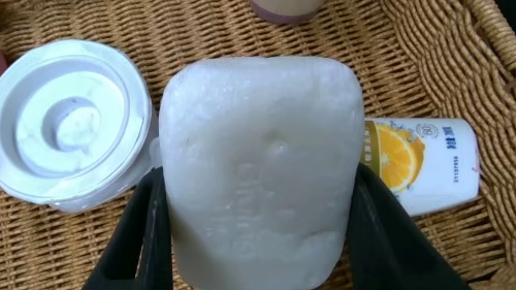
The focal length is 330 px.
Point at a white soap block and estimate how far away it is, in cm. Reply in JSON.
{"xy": [261, 115], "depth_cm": 9.5}
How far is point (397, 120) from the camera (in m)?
0.182
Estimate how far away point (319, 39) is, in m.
0.237
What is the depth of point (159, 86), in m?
0.235
